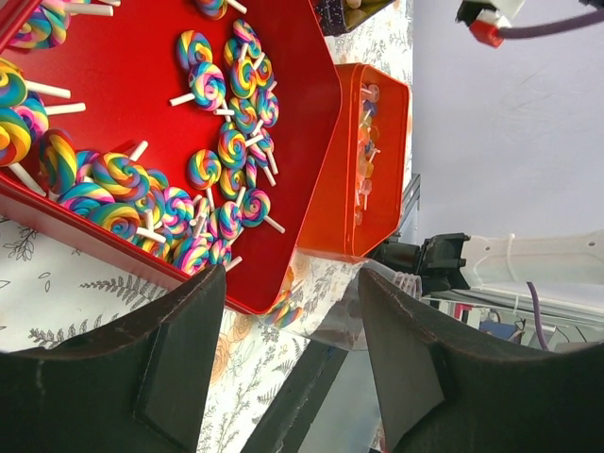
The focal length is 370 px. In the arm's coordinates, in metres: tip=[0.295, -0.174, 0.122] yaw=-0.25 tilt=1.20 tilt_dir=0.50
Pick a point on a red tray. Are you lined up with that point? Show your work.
Red tray: at (116, 63)
Spot straight below the gripper: (149, 250)
Offset right in the picture ≈ 0.001 m
Offset up in the picture ≈ 0.092 m
Picture right, in the arm's axes = (cos(yaw), sin(yaw)) = (cos(-0.25), sin(-0.25)) = (0.969, -0.247)
Picture up, in the arm's axes = (-sin(yaw), cos(yaw)) = (0.247, 0.969)
Move = offset right × picture right + offset up × picture up = 0.001 × (0.969, -0.247) + 0.092 × (0.247, 0.969) = (0.024, 0.089) m
Target = tip + move = (0.295, -0.174) + (0.024, 0.089) = (0.319, -0.085) m
Length of the move = √(0.024² + 0.089²) = 0.092 m
Lined up (within 0.02 m)? 0.092 ≥ 0.02, so no
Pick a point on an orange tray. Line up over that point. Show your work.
Orange tray: at (330, 230)
Spot straight below the gripper: (149, 250)
Offset right in the picture ≈ 0.194 m
Offset up in the picture ≈ -0.021 m (measured in the arm's xy plane; from this camera angle, the point appears above the landing spot)
Picture right, in the arm's axes = (cos(yaw), sin(yaw)) = (cos(-0.25), sin(-0.25)) = (0.969, -0.247)
Picture up, in the arm's axes = (-sin(yaw), cos(yaw)) = (0.247, 0.969)
Move = offset right × picture right + offset up × picture up = 0.194 × (0.969, -0.247) + (-0.021) × (0.247, 0.969) = (0.183, -0.068) m
Target = tip + move = (0.295, -0.174) + (0.183, -0.068) = (0.478, -0.242) m
Length of the move = √(0.183² + (-0.068)²) = 0.195 m
Lined up already (within 0.02 m)? 0.195 ≥ 0.02, so no
